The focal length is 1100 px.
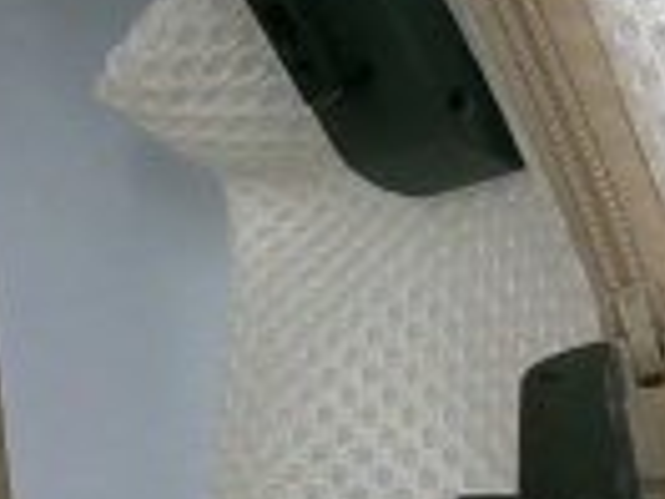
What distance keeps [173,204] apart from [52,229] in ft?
0.068

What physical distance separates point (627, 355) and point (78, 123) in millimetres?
133

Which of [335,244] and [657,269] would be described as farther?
[335,244]

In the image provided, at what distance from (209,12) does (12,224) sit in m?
0.062

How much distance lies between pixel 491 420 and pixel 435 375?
1.1cm

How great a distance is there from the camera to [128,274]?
191mm

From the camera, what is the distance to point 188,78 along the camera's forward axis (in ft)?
0.529

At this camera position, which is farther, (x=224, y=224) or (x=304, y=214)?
(x=224, y=224)

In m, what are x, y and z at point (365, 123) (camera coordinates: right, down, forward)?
(0.004, -0.014, 0.126)

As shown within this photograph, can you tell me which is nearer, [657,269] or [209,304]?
[657,269]

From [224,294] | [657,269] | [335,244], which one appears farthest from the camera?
[224,294]

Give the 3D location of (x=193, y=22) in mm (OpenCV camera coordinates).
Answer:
(-17, -30, 159)

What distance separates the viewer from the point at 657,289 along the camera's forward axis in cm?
9.4

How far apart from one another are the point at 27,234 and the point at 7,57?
1.34 inches

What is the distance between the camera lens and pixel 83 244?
7.67 inches

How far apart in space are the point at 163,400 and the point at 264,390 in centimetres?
4.1

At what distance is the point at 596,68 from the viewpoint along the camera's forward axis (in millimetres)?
99

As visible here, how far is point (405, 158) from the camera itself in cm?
12.5

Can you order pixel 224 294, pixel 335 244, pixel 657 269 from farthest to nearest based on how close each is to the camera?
pixel 224 294, pixel 335 244, pixel 657 269

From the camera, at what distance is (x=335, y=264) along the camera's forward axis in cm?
14.7

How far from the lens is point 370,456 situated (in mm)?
127

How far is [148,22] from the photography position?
16.5 centimetres

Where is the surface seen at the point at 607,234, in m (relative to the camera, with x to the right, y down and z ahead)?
(0.025, -0.001, 0.096)
